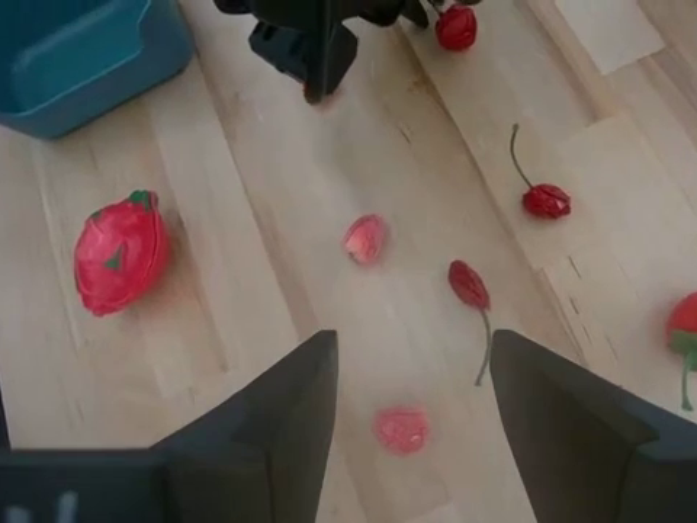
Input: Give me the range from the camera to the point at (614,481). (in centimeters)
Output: About 5.9 cm.
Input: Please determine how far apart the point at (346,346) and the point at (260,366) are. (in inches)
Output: About 2.1 in.
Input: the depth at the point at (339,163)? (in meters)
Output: About 0.300 m.
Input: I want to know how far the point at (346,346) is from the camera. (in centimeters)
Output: About 27.1 cm.
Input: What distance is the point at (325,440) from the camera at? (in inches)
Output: About 3.5 in.
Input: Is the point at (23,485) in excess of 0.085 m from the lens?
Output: No.
